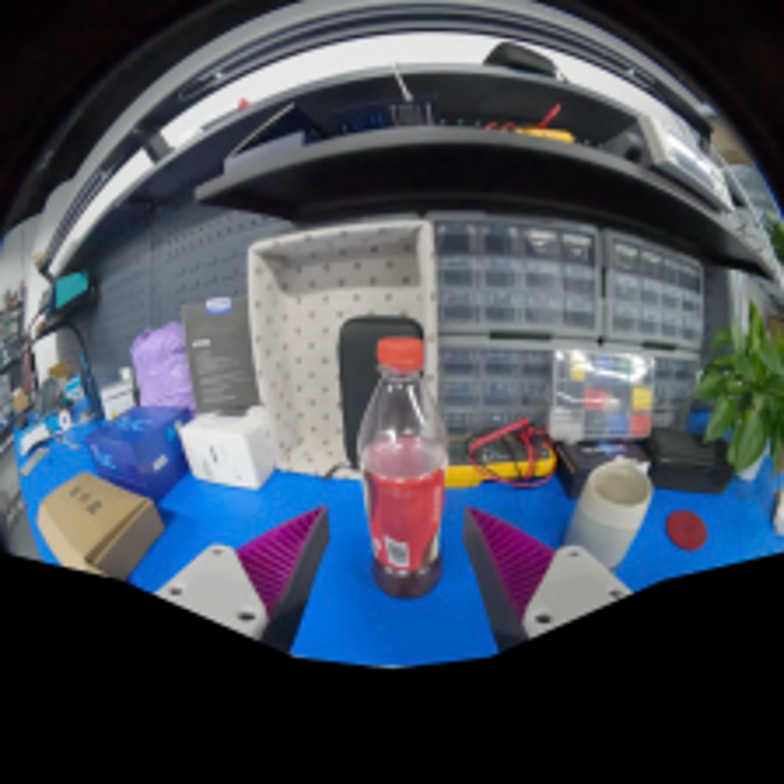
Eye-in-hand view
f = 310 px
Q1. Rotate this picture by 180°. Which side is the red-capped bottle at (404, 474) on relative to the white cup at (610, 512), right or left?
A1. right

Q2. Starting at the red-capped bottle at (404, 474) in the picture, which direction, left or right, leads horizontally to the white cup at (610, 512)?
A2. right

